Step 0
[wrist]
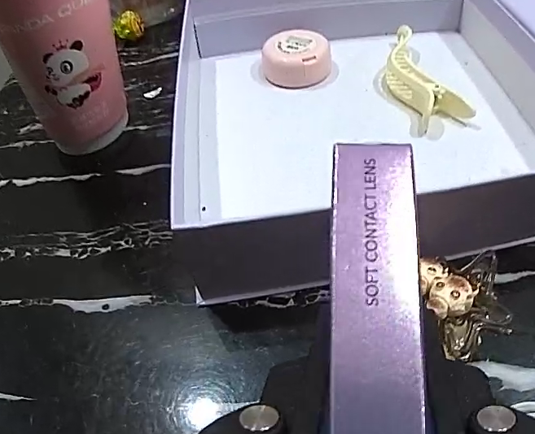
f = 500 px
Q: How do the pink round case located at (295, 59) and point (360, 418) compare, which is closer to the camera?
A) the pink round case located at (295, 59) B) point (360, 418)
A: B) point (360, 418)
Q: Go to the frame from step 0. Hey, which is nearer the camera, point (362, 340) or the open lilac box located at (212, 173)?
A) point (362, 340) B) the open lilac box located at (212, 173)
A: A) point (362, 340)
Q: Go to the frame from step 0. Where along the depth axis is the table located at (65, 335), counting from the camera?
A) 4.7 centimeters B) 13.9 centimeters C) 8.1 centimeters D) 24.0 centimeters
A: D) 24.0 centimeters
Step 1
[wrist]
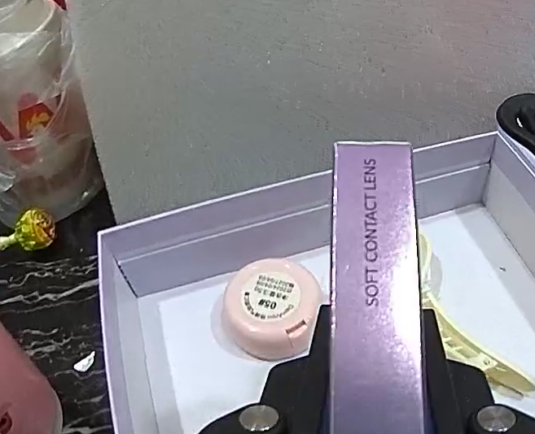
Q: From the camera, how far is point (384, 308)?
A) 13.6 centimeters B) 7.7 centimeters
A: B) 7.7 centimeters
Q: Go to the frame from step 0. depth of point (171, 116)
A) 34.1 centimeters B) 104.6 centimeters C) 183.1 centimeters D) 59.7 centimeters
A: A) 34.1 centimeters
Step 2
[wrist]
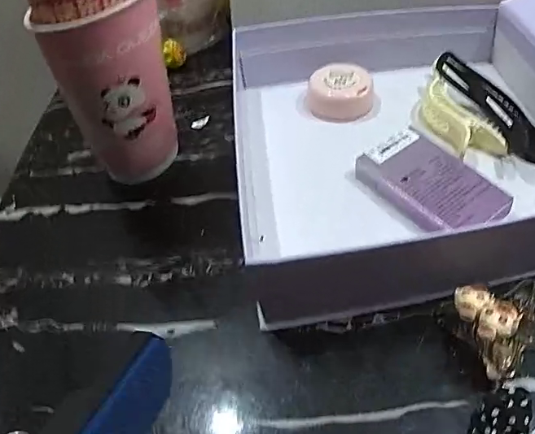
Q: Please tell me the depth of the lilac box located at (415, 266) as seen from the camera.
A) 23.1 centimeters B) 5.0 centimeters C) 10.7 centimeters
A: A) 23.1 centimeters
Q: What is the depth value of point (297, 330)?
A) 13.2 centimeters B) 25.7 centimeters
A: B) 25.7 centimeters
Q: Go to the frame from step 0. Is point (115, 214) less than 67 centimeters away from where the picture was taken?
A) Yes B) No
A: A) Yes
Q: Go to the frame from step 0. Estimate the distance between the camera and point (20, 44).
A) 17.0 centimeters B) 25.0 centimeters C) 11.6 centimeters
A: B) 25.0 centimeters
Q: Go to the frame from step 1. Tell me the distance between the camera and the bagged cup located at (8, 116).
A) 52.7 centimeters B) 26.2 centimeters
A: B) 26.2 centimeters
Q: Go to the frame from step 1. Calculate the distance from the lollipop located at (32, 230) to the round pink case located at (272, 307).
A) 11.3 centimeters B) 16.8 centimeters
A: B) 16.8 centimeters
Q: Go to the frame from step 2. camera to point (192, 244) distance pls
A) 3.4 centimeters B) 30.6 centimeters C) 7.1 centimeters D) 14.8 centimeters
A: B) 30.6 centimeters
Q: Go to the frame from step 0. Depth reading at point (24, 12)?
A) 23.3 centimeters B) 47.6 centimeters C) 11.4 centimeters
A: A) 23.3 centimeters
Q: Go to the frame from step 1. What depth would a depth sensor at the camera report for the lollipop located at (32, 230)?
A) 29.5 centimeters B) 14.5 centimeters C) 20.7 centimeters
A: A) 29.5 centimeters
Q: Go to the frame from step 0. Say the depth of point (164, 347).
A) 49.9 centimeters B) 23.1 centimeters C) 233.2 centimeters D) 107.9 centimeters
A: B) 23.1 centimeters
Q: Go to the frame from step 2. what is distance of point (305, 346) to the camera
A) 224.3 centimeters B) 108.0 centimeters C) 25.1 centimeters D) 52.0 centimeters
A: C) 25.1 centimeters
